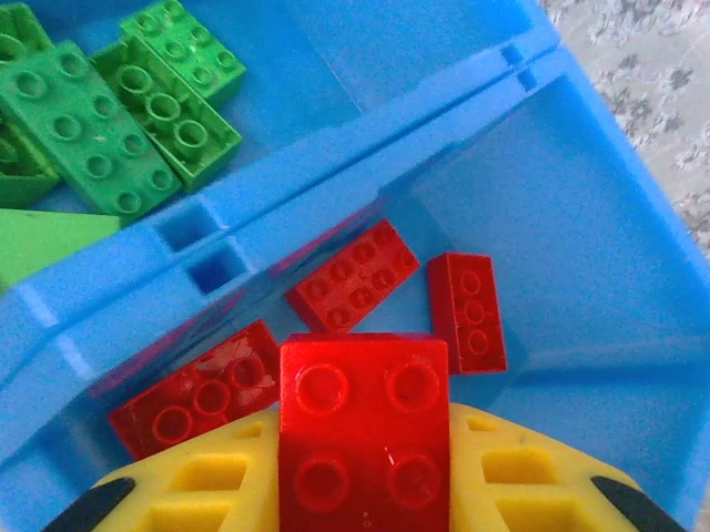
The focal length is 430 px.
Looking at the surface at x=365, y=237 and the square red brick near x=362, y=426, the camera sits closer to the square red brick near x=362, y=426.
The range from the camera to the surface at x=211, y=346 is 7 in.
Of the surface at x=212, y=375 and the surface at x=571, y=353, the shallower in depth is the surface at x=212, y=375.
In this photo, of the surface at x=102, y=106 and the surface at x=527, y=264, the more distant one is the surface at x=527, y=264.
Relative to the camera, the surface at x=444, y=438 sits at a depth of 3 in.
